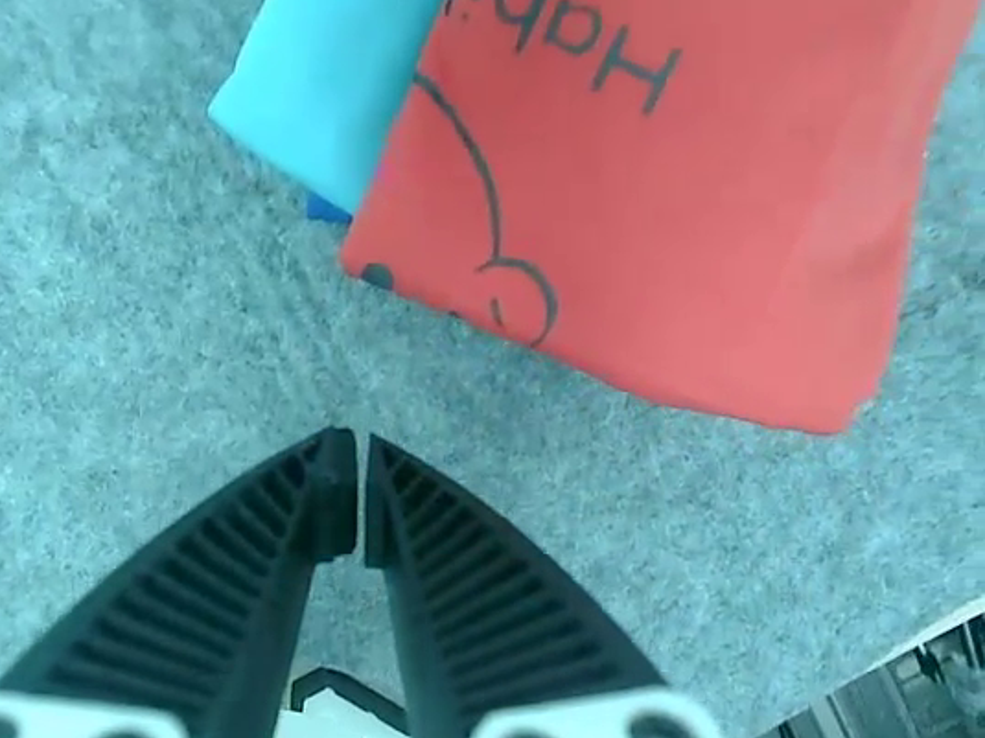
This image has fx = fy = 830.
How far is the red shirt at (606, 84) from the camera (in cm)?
21.0
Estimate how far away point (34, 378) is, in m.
0.259
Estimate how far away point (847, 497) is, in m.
0.275
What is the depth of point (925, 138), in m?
0.210
